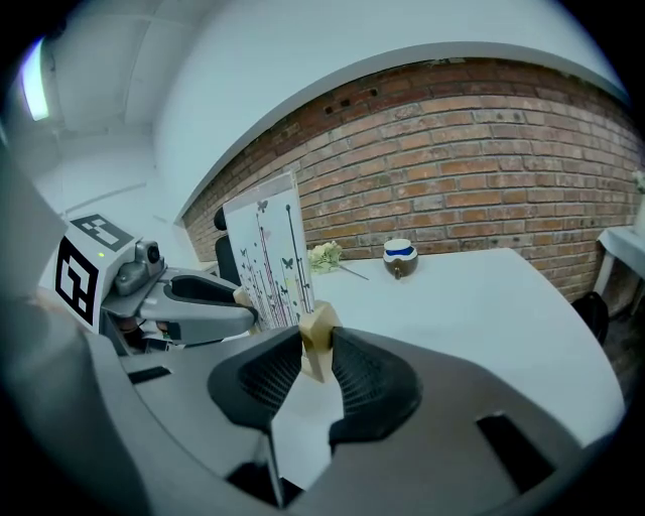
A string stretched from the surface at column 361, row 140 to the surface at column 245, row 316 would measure 65.6 cm.
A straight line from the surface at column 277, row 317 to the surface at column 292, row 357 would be 3.6 cm long.
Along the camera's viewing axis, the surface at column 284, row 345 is 8.5 cm out.
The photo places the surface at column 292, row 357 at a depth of 9.1 cm.
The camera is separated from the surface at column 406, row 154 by 44.4 cm.
